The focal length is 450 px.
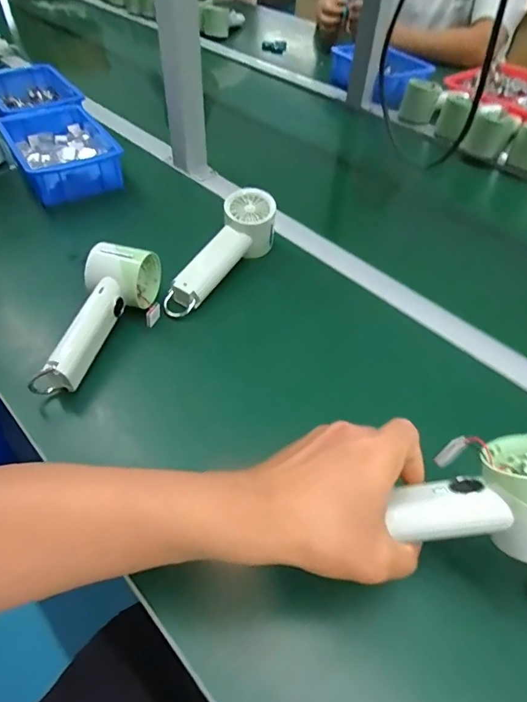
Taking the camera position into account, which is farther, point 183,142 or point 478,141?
point 478,141

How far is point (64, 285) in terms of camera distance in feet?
2.42

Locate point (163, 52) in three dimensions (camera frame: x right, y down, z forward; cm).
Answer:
(-13.1, -39.1, 59.4)

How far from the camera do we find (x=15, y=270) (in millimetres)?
702

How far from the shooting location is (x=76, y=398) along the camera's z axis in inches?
17.79

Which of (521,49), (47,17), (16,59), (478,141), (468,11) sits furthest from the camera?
(521,49)

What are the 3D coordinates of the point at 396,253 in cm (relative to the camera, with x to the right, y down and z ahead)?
(32.8, -24.0, 112.4)

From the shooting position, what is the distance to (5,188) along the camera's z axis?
2.294ft

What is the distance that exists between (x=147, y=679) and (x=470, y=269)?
0.91 meters

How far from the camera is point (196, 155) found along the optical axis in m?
0.72

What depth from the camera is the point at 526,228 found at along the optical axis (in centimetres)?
83.7

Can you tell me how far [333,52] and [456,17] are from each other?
18.41 inches

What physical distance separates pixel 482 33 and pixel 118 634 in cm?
148.2

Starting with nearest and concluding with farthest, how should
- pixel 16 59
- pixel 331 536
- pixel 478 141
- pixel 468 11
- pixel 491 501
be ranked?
pixel 331 536, pixel 491 501, pixel 478 141, pixel 16 59, pixel 468 11

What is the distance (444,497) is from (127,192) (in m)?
0.75

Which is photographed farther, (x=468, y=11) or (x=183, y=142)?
(x=468, y=11)

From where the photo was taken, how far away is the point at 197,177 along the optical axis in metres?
0.76

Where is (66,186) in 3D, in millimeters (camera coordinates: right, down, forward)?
(-284, -237, 651)

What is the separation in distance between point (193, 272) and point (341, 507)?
34.1 cm

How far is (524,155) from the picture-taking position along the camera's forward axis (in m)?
0.77

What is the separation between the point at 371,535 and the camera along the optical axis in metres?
0.26

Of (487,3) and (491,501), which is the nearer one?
(491,501)

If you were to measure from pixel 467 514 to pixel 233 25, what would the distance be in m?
1.41
